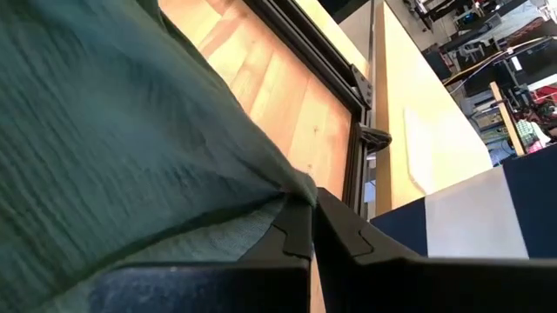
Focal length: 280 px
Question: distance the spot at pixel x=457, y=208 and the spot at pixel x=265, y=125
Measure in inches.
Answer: 7.7

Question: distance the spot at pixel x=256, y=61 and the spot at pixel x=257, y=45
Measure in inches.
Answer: 1.0

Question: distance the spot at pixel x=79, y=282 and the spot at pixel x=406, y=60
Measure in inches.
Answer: 30.0

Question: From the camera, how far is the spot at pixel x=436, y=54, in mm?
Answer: 3552

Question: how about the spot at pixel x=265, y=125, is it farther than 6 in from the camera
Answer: yes

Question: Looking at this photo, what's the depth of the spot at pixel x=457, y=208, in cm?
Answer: 22.3

